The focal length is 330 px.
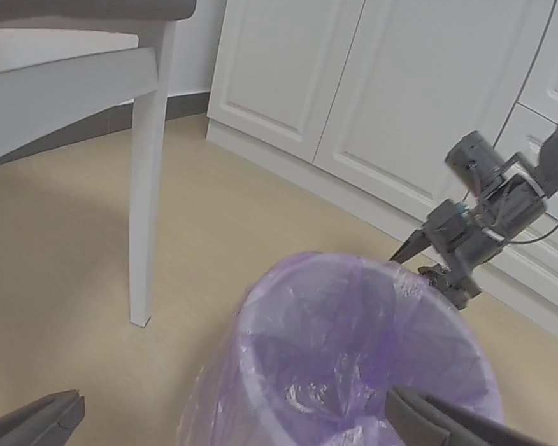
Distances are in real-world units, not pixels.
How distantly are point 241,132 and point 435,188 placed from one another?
1.924ft

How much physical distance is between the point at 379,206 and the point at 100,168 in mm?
758

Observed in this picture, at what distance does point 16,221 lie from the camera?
0.535 meters

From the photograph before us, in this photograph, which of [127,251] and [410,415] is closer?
[410,415]

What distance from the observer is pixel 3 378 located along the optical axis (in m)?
0.306

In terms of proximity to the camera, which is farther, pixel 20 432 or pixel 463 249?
pixel 463 249

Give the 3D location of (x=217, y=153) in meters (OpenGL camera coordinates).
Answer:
(-0.195, 0.228, -1.041)

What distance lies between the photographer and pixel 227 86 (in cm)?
96.9

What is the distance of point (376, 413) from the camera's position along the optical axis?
0.307m

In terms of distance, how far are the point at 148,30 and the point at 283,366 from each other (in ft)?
1.081

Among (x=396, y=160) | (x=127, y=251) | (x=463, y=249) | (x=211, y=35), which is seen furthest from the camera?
(x=211, y=35)

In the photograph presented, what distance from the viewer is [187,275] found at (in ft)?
1.868

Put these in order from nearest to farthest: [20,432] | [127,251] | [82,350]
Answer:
[20,432] → [82,350] → [127,251]

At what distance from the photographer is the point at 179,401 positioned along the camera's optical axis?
38.0 centimetres

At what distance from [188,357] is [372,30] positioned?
79.2 cm

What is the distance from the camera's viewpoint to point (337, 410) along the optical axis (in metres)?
0.309

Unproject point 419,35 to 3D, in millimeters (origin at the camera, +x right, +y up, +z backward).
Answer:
(329, 421, -674)

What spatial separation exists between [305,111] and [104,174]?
560mm

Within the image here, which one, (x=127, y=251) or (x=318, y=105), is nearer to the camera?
(x=127, y=251)

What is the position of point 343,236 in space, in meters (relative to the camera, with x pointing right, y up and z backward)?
(0.163, -0.033, -0.838)

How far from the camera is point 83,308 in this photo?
0.441 m

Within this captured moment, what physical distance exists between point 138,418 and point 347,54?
0.856m

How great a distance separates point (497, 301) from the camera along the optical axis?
80.3cm
